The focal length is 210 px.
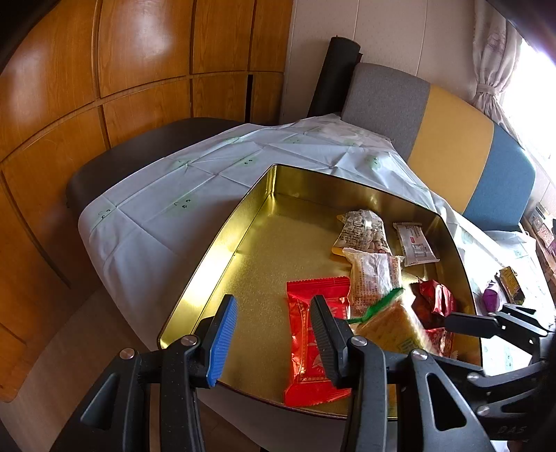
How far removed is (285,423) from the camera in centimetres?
13.0

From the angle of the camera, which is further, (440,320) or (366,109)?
(366,109)

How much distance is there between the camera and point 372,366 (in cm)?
6.0

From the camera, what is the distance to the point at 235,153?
1.418ft

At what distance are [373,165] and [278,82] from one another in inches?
44.07

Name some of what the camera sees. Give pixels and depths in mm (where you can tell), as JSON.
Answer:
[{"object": "long red packet", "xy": [312, 347]}, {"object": "tin", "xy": [222, 250], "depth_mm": 205}, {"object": "dark packet", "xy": [510, 283]}]

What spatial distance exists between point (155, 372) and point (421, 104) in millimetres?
1154

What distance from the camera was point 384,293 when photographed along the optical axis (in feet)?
0.610

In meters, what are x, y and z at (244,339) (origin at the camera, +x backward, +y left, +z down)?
(-0.177, 0.026, 0.086)

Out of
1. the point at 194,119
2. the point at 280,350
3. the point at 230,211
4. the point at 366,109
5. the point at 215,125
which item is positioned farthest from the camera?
the point at 366,109

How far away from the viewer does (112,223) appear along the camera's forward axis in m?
0.260

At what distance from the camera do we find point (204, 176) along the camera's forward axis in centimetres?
36.0

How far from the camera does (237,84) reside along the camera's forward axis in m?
0.857

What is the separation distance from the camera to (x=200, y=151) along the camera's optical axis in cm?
43.3

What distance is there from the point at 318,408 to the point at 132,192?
409 mm

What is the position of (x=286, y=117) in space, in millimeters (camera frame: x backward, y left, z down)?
(-1330, -92, -887)

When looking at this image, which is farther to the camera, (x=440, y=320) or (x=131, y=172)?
(x=131, y=172)

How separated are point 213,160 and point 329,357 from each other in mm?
420
